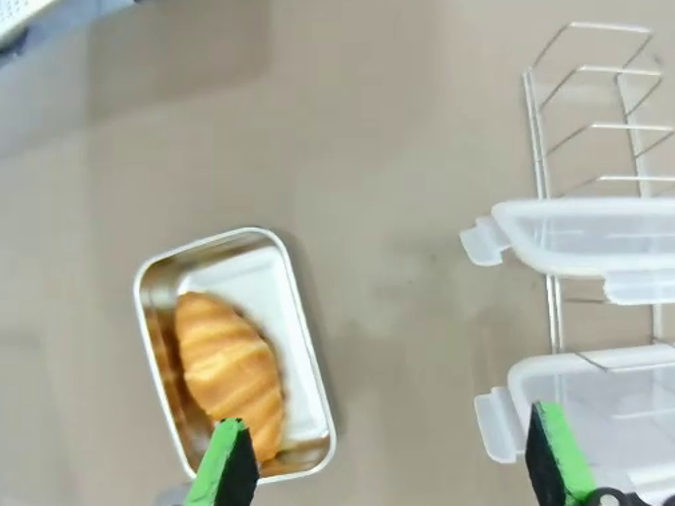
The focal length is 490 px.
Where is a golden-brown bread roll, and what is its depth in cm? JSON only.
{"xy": [231, 379], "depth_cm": 34.6}
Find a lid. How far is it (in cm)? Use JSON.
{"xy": [668, 419], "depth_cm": 26.5}
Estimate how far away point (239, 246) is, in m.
0.387
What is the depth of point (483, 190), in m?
0.370
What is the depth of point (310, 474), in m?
0.397
